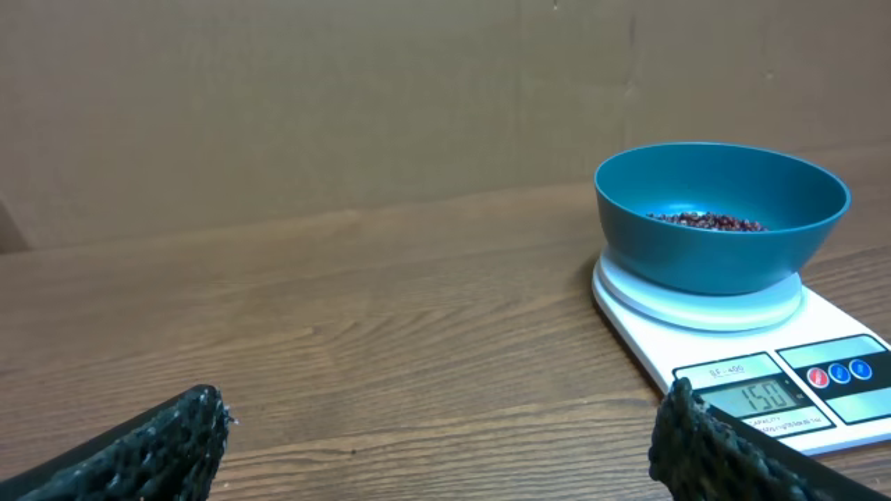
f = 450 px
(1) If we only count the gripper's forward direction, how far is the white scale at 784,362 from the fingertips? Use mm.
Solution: approx. 156 millimeters
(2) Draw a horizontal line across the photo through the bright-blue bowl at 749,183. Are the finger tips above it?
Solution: no
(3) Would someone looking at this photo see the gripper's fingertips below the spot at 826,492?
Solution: no
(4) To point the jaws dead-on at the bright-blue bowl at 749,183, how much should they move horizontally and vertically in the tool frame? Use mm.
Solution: right: 261 millimeters / down: 45 millimeters
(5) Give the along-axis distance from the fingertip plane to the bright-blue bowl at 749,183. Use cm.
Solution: approx. 30.4 centimeters
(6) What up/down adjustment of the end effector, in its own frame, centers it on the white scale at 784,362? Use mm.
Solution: down: 118 millimeters
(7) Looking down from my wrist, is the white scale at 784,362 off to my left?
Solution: no
